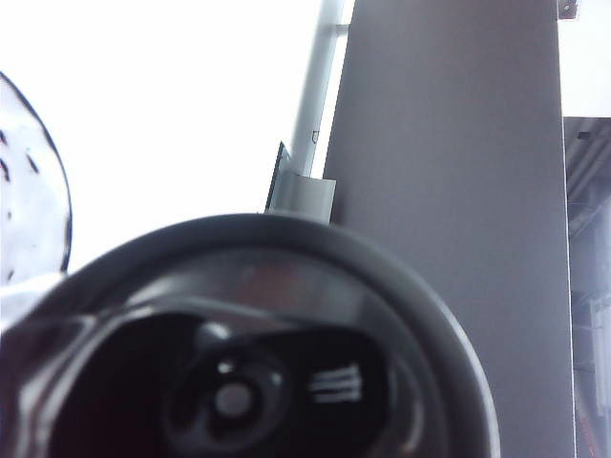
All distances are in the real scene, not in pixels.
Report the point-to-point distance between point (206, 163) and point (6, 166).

They're about 10.1 inches apart.

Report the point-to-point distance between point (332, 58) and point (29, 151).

They're about 26.2 inches apart.

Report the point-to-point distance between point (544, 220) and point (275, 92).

They're about 13.9 inches apart.

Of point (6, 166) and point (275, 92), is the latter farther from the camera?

yes

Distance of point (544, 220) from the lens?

I'd say 20.5 inches.

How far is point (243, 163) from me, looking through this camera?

It's roughly 16.9 inches from the lens.

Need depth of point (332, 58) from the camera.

Around 27.9 inches.

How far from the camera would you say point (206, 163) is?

About 14.2 inches from the camera.

